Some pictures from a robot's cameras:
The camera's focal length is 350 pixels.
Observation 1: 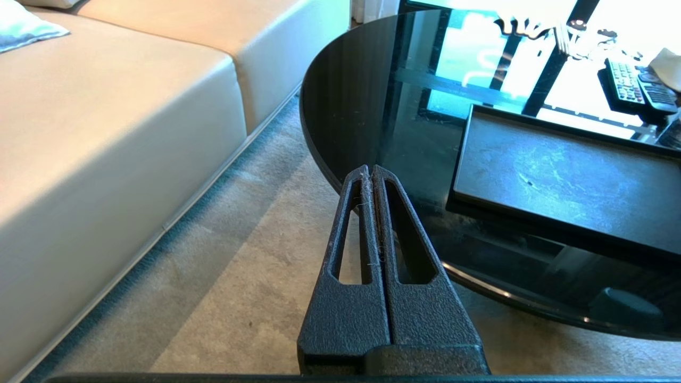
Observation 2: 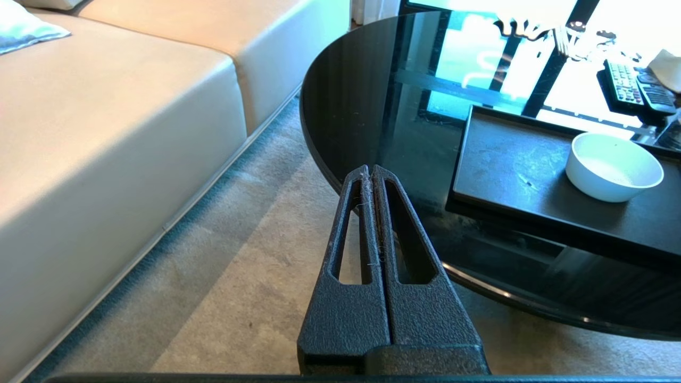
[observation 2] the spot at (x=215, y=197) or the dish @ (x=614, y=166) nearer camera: The dish @ (x=614, y=166)
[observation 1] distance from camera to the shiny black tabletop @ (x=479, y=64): 0.791 meters
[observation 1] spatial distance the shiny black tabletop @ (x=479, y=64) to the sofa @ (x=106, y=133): 0.778 meters
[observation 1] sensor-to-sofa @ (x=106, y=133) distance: 0.599 meters
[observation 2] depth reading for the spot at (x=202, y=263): 0.919 meters
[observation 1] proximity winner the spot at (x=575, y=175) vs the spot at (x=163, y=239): The spot at (x=575, y=175)
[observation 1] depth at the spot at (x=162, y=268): 0.902 meters
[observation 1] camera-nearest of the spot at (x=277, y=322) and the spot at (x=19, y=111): The spot at (x=19, y=111)
